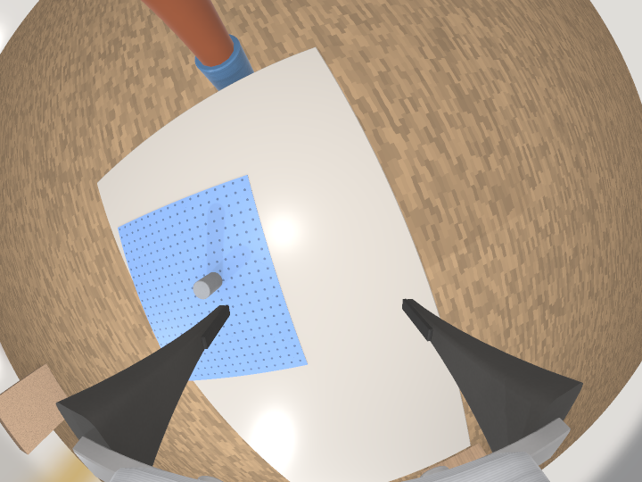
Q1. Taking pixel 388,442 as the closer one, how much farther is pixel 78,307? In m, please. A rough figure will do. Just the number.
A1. 0.65

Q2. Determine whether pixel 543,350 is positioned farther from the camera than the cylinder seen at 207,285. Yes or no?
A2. yes

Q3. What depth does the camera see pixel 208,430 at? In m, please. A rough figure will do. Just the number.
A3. 1.25

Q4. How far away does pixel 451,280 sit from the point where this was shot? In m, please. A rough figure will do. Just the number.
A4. 1.13

